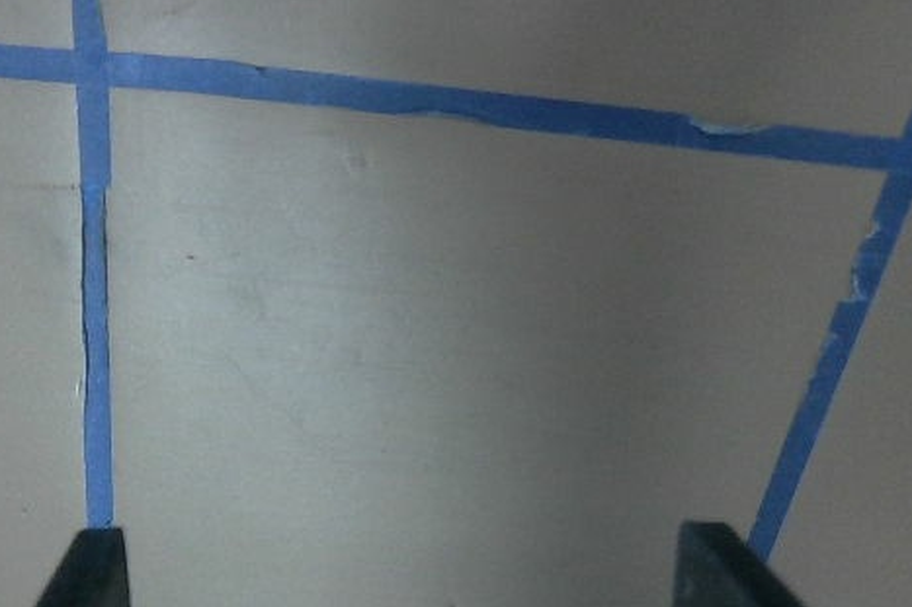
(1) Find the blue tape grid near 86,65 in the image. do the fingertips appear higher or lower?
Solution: lower
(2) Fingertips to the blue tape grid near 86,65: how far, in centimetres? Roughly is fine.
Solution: 18 centimetres
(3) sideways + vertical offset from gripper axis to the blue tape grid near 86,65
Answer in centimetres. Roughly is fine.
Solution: left: 9 centimetres, up: 9 centimetres
